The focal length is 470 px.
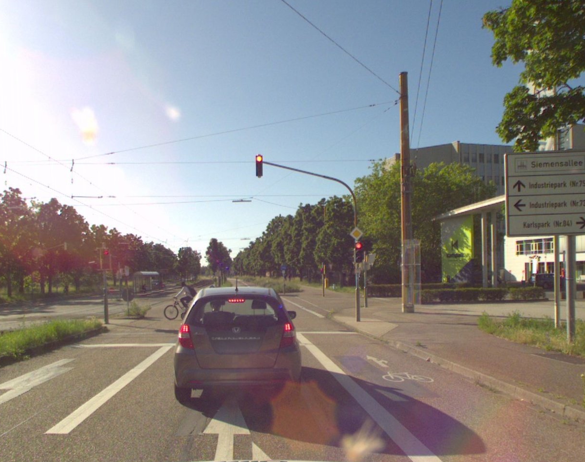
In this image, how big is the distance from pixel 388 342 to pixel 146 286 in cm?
5929

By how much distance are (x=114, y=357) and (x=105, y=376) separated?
2.18m

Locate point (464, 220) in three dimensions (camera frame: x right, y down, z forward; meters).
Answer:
(17.59, -0.79, 51.61)

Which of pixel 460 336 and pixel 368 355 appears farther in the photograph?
pixel 460 336

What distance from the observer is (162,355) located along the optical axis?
973 centimetres

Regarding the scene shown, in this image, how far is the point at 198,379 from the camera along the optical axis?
5469 mm

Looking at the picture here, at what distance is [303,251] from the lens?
6704 cm

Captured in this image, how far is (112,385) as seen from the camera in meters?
6.66

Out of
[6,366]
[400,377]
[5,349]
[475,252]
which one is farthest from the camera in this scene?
[475,252]

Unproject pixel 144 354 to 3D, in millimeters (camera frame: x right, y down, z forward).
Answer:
(-3321, 2716, 9892)

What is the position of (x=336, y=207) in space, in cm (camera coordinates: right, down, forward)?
(478, -250, 5578)

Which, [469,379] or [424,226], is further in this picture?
[424,226]

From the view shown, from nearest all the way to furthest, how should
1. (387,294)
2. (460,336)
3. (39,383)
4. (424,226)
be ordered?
(39,383)
(460,336)
(387,294)
(424,226)

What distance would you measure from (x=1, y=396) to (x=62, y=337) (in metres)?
6.47

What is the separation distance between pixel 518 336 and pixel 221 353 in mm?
9188

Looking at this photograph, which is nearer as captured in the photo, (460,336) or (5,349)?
(5,349)

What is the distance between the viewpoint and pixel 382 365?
8.84m

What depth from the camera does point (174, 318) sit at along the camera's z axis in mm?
20322

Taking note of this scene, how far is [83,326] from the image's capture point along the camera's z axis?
14.1 metres

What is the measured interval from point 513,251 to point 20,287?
79068 millimetres

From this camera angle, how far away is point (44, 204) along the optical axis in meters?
66.1

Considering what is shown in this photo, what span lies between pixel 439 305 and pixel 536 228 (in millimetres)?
19324

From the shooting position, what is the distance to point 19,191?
2091 inches
